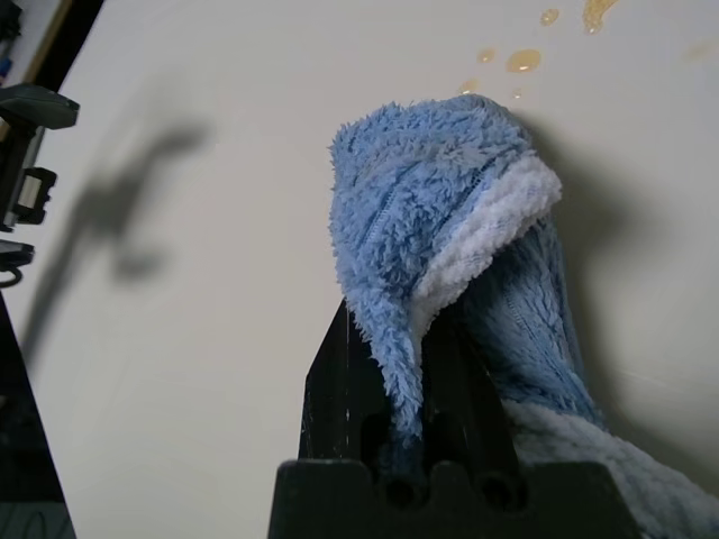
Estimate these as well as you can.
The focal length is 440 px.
**In three-dimensional space, how far apart are the point at [388, 294] and the point at [478, 370]? Tell me briefly.**
Best guess: 24 mm.

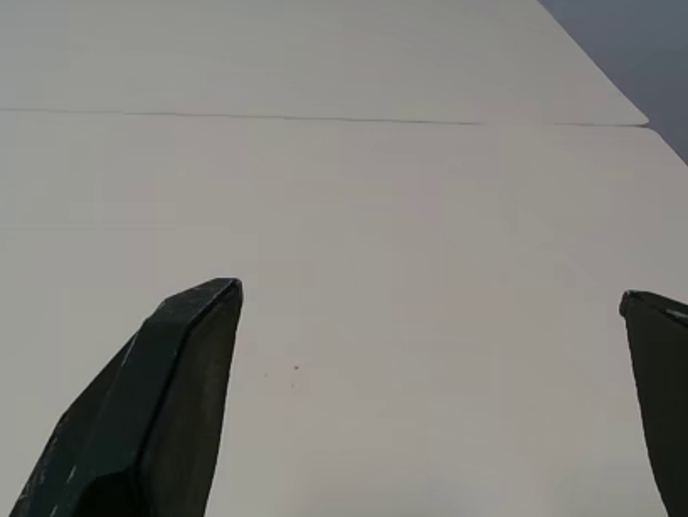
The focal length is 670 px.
**In three-dimensional space, how far apart are the point at [175, 398] and the point at [63, 485]? Tell me briefly.**
Best guess: 19 mm.

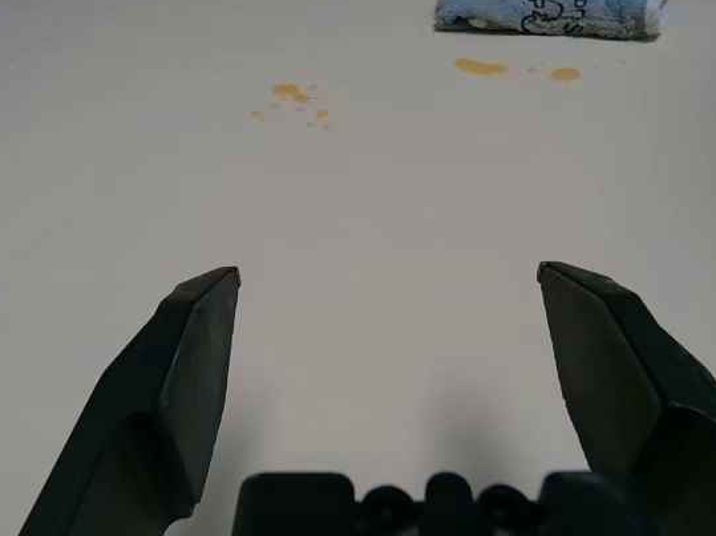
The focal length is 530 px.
**In three-dimensional space, how far apart are the point at [209, 524] and the point at [617, 137]? Tell me briefly.**
Best guess: 276 mm.

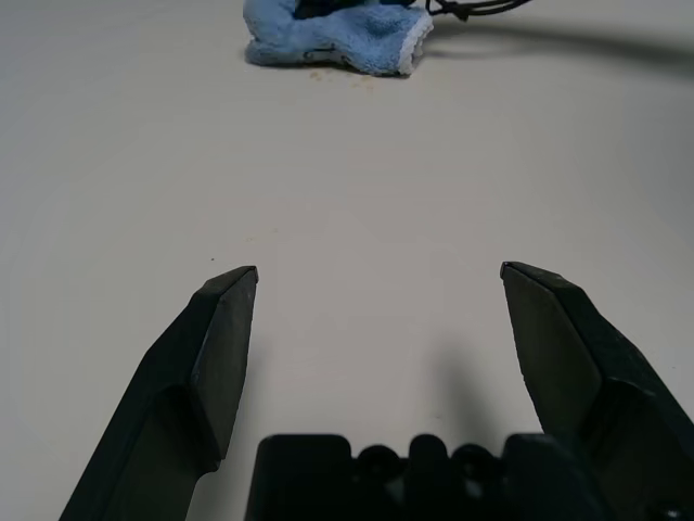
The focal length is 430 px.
**In three-dimensional space, how far apart are the point at [641, 97] and the point at [657, 461]? Tell me briefly.**
Best guess: 350 mm.

